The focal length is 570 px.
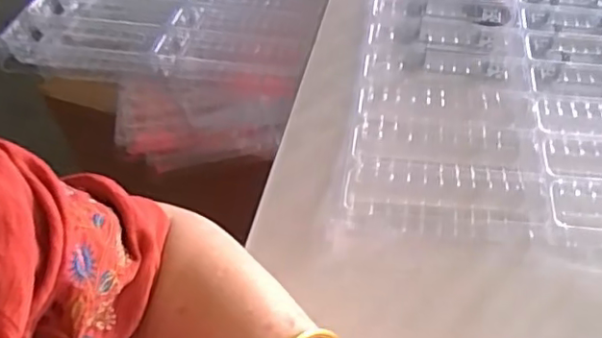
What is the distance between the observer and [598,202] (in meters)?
0.457

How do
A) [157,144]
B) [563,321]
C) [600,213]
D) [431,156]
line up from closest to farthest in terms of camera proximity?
[563,321] < [600,213] < [431,156] < [157,144]

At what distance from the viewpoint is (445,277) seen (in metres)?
0.430

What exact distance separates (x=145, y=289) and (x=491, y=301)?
0.783 feet

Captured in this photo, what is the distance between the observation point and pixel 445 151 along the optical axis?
51.5 cm

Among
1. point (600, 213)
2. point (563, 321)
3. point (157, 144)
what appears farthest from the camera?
point (157, 144)

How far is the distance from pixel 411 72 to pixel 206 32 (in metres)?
0.270

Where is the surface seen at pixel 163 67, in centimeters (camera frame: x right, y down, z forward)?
(-14.6, -11.5, 67.8)

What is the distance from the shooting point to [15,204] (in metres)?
0.289

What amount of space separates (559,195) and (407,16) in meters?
0.291

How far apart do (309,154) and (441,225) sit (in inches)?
5.48

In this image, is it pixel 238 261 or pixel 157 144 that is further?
pixel 157 144

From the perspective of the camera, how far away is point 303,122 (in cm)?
54.7

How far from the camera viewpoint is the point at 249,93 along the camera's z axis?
0.680 metres

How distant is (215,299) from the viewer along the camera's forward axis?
1.164ft

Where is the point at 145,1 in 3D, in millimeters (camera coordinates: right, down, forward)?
(-184, -209, 754)

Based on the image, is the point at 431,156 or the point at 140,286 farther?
the point at 431,156

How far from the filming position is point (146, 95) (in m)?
0.781

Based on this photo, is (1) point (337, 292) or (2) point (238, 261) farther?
(1) point (337, 292)

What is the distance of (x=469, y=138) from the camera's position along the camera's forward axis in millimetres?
515

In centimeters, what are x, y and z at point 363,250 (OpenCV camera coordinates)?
(5.2, 6.4, 45.4)

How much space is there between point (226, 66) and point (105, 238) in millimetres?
356

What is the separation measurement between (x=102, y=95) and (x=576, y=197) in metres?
0.720
